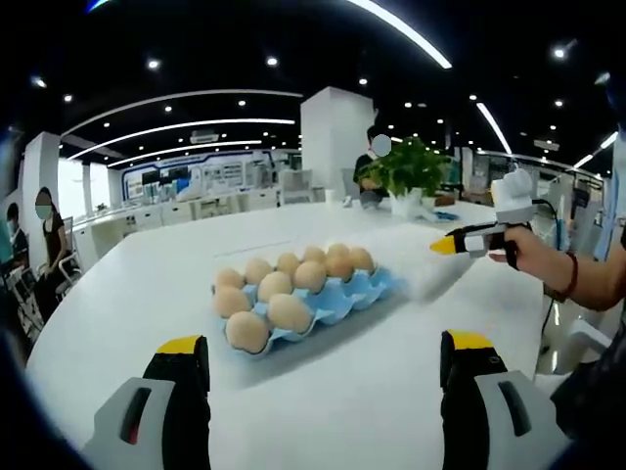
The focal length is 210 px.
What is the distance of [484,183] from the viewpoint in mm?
4723

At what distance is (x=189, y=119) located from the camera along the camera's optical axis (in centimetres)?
377.4

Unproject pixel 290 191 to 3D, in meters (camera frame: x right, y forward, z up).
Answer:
(-0.450, 3.011, 0.718)

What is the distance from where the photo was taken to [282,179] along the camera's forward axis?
115.52 inches

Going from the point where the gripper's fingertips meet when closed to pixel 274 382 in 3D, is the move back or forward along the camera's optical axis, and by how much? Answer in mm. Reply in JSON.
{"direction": "forward", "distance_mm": 27}

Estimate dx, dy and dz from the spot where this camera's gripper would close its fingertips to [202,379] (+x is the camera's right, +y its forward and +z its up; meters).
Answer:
(-0.050, -0.058, -0.012)

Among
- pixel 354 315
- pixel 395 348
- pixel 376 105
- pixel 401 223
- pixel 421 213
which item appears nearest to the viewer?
pixel 395 348

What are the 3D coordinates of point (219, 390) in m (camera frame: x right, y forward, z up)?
(-0.090, 0.133, -0.134)

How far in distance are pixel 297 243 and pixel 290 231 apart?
12.8cm

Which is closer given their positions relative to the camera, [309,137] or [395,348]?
[395,348]

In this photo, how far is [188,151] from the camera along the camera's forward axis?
16.414ft

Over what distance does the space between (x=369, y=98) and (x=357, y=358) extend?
178.98 inches

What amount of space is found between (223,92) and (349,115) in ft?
8.123

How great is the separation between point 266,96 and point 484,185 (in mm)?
6483

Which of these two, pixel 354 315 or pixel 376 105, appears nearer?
pixel 354 315

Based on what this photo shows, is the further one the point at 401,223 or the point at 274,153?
the point at 274,153

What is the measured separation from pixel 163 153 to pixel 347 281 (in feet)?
22.962

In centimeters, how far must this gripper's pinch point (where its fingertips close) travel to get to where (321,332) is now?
10.9

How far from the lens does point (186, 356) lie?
7.0 centimetres

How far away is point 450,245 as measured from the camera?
0.288m

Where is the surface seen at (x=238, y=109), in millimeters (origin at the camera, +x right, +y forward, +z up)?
(-1985, 4015, 3153)

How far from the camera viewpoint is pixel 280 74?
2757 mm

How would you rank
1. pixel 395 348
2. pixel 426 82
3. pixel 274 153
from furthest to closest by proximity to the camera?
1. pixel 274 153
2. pixel 426 82
3. pixel 395 348

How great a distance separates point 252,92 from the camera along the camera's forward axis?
3.176m

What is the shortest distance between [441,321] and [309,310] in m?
0.165

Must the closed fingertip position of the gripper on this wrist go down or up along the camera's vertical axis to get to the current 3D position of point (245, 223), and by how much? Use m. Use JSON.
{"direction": "up", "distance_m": 0.117}

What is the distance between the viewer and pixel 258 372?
0.160 meters
